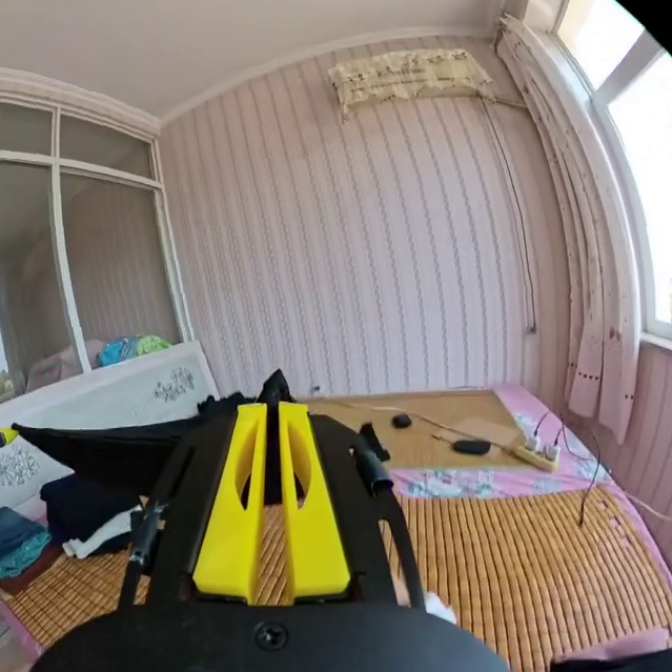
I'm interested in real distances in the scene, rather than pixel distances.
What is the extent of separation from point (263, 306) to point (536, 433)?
167.8 centimetres

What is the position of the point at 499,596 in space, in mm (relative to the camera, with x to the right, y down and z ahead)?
(376, 488, 402)

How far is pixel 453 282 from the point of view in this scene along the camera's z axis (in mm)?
1711

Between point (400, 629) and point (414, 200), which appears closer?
point (400, 629)

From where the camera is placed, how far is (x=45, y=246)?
106.5 centimetres

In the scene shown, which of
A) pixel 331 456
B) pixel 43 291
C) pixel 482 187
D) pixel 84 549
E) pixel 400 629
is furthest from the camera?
pixel 482 187

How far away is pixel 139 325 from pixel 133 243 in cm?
60.8

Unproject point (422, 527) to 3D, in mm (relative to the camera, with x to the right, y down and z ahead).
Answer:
(252, 482, 659)

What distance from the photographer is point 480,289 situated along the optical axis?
1685mm

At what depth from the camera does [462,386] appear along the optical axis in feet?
5.839

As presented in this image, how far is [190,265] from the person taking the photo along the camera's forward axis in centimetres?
199.5

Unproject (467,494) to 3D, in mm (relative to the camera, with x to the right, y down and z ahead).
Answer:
(419, 444, 766)

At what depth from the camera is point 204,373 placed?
1984 millimetres

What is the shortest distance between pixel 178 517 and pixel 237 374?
2127 millimetres

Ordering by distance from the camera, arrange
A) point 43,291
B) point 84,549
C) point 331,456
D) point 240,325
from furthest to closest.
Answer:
1. point 240,325
2. point 43,291
3. point 84,549
4. point 331,456

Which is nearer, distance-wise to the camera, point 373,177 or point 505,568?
point 505,568

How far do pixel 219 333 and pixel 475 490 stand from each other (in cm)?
186.2

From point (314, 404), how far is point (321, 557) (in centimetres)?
175.2

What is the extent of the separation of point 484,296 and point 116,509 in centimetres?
201.3

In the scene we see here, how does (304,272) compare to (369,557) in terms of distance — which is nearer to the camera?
(369,557)

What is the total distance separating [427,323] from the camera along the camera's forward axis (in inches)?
69.78

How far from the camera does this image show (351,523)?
0.063m

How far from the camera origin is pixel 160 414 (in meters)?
1.484
